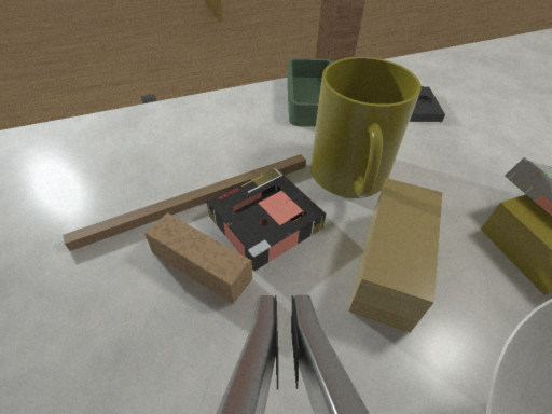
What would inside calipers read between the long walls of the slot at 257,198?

1.0 centimetres

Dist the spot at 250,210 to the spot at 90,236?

14.9 centimetres

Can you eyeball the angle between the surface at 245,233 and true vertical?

90 deg

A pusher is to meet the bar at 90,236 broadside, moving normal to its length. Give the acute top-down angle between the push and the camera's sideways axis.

60 deg

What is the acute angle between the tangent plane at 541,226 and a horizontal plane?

0 deg

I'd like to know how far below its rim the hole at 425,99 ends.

0.6 centimetres

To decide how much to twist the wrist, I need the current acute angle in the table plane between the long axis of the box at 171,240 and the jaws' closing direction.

33 deg

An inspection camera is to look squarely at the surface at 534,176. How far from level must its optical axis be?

27 deg

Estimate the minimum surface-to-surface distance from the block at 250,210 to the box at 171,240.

0.7 centimetres

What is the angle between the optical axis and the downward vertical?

42 deg

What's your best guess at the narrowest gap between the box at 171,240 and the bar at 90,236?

2.3 centimetres

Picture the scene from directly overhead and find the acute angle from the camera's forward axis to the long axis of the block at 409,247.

19 deg

